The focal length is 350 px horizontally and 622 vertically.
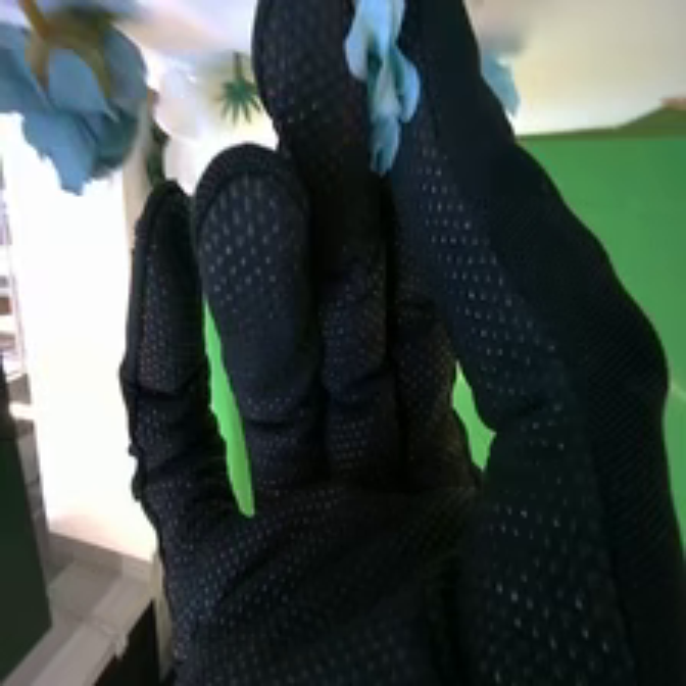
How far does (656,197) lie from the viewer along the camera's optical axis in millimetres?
636

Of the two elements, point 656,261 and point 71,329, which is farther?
point 71,329

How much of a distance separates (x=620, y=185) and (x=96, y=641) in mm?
3717

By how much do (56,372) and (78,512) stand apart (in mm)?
783

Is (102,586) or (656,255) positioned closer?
(656,255)

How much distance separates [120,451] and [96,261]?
3.160ft

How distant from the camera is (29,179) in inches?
111.30

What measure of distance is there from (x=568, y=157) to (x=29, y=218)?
3815 millimetres

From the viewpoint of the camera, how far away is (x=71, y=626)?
2.878m

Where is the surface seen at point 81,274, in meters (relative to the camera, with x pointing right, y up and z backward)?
(-2.238, 0.315, -2.895)

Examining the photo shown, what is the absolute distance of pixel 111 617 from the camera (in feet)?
9.848

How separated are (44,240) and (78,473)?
1207 mm

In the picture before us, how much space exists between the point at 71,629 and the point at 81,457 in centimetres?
81.9

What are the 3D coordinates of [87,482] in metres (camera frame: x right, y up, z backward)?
(-2.406, -0.742, -3.185)

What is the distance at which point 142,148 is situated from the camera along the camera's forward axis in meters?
2.917

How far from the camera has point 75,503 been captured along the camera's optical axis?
10.605 feet

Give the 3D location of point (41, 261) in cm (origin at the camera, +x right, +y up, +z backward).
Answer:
(-259.4, 37.6, -291.7)

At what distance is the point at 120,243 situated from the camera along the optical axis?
2840 millimetres

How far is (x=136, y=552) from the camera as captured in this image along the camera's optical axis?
3192 millimetres

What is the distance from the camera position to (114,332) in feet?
9.680
